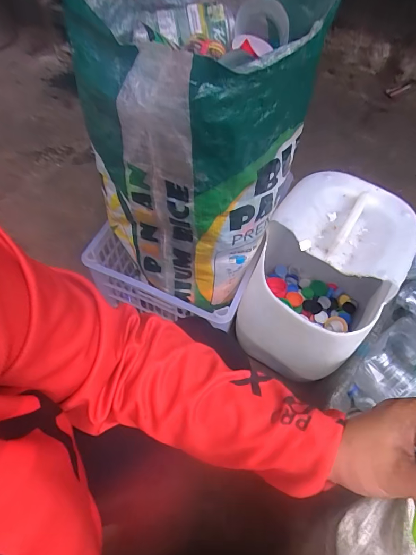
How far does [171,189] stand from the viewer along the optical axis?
44.9 cm

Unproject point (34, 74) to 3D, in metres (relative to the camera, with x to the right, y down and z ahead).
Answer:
(-0.555, -0.643, 1.186)

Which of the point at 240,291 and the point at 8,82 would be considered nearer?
the point at 240,291

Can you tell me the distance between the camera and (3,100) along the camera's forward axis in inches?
46.76

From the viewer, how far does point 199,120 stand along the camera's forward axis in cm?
35.1

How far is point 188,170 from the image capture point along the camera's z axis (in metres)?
0.416

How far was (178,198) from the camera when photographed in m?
0.457

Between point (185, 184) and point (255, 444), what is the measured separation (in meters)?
0.300

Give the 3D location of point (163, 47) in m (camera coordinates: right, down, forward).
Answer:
(-0.041, -0.211, 0.343)

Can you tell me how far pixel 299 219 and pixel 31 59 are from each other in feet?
3.866

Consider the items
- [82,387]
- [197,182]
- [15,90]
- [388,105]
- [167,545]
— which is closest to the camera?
[82,387]

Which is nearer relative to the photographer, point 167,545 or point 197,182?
point 197,182

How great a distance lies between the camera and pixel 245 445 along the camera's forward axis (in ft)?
0.902

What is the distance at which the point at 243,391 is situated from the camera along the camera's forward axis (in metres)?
0.290

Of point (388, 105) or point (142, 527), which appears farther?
point (388, 105)

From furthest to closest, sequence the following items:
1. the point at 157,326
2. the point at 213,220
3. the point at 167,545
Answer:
the point at 167,545
the point at 213,220
the point at 157,326

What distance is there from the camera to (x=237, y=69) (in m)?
0.326

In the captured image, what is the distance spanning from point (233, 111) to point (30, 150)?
922mm

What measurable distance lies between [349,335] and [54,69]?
1.213 meters

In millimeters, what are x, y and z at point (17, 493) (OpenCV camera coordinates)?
(-109, 123, 195)

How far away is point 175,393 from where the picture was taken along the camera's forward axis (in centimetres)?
28.4

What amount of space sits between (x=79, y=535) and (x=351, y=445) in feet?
0.672

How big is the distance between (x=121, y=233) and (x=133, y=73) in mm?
261
